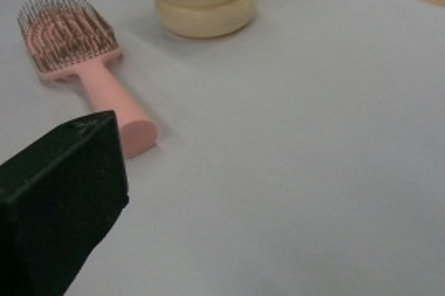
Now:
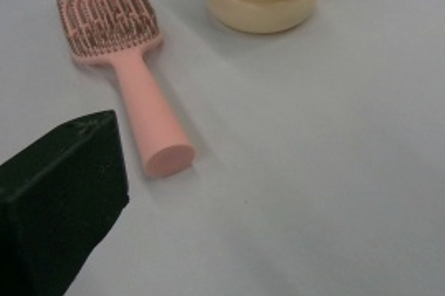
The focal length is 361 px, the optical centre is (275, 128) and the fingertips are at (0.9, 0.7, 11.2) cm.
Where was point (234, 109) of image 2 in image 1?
[192, 98]
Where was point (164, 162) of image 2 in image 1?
[129, 140]
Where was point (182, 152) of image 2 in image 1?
[145, 132]
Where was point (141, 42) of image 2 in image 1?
[102, 53]
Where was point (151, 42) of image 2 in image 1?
[111, 53]
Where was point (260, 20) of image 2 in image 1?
[207, 24]
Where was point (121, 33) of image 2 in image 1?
[83, 50]
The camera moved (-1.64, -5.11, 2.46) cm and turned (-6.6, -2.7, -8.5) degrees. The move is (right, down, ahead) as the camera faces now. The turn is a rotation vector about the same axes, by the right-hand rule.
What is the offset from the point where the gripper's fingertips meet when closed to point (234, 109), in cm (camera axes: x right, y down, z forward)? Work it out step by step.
In image 1: (192, 98)
Lens distortion: small
Without the rotation = (192, 98) rotated by (6.6, 2.7, 8.5) degrees = (217, 45)
Shift in y = 45 − 109 = -64 px
Pixels from centre = 45 − 128 = -83 px
Depth = (focal length × move down − pixels from centre × move ahead) / shift = (361 × (-5.11) − (-83) × 2.46) / (-64) = (-1844.71 − (-204.18)) / (-64) = -1640.53 / (-64) = 25.6 cm
Right of the camera = (x − centre x) × depth / focal length = (234 − 275) × 25.6 / 361 = -2.9 cm
Down from the camera = (y − centre y) × depth / focal length = (109 − 128) × 25.6 / 361 = -1.3 cm
Offset = (right, down, depth) − fingertips = (-2.9, -1.3, 25.6) − (0.9, 0.7, 11.2) = (-3.8, -2.0, 14.4) cm
Would closing now pinch that exact spot? no
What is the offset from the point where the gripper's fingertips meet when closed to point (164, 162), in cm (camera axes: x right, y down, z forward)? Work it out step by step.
In image 1: (129, 140)
Lens distortion: small
Without the rotation = (129, 140) rotated by (6.6, 2.7, 8.5) degrees = (150, 78)
Shift in y = 78 − 162 = -84 px
Pixels from centre = 78 − 128 = -50 px
Depth = (focal length × move down − pixels from centre × move ahead) / shift = (361 × (-5.11) − (-50) × 2.46) / (-84) = (-1844.71 − (-123)) / (-84) = -1721.71 / (-84) = 20.5 cm
Right of the camera = (x − centre x) × depth / focal length = (164 − 275) × 20.5 / 361 = -6.3 cm
Down from the camera = (y − centre y) × depth / focal length = (162 − 128) × 20.5 / 361 = 1.9 cm
Offset = (right, down, depth) − fingertips = (-6.3, 1.9, 20.5) − (0.9, 0.7, 11.2) = (-7.2, 1.2, 9.3) cm
Would closing now pinch that exact spot? no
